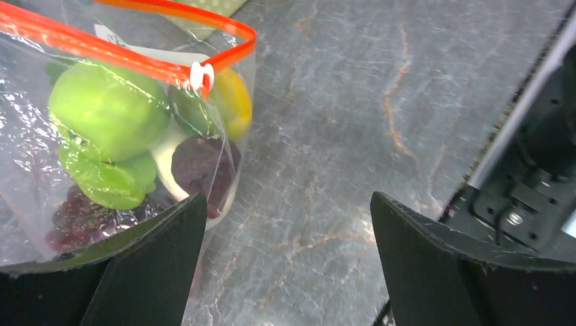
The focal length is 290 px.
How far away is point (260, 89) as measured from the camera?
0.37 m

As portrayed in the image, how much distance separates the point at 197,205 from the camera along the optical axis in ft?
0.43

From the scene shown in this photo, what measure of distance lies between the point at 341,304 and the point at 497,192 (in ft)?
0.61

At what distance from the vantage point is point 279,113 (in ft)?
1.16

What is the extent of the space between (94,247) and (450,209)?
0.985 feet

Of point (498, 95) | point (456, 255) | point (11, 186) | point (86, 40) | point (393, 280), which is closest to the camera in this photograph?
point (456, 255)

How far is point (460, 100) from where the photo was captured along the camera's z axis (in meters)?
0.33

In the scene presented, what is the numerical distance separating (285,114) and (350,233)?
15.5cm

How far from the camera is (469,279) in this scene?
6.6 cm

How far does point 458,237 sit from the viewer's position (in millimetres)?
89

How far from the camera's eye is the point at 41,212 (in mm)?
344

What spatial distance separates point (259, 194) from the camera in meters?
0.32

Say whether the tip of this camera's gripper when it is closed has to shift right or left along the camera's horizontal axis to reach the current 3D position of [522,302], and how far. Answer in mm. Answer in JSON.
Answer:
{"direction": "right", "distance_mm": 44}

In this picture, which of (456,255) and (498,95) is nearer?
(456,255)

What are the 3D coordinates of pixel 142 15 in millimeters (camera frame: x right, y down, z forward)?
(-225, -221, 436)

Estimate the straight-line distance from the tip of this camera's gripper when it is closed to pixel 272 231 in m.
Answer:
0.17

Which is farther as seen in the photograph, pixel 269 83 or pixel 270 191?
pixel 269 83

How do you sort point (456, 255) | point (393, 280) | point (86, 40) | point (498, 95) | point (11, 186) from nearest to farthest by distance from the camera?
point (456, 255) → point (393, 280) → point (86, 40) → point (498, 95) → point (11, 186)

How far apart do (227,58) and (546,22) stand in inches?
15.22

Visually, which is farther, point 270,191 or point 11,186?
point 11,186

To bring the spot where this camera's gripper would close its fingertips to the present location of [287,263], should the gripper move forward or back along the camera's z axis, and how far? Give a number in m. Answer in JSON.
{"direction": "forward", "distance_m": 0.147}

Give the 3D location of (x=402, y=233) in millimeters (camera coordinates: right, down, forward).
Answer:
(40, 25, 107)

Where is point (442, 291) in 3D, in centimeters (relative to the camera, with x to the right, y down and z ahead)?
(4.0, 3.4, 7.8)

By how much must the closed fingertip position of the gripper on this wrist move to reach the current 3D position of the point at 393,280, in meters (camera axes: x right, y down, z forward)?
(0.042, 0.028, -0.032)

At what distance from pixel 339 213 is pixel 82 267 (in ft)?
0.86

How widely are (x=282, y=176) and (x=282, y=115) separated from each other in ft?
0.25

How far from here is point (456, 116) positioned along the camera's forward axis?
0.32 m
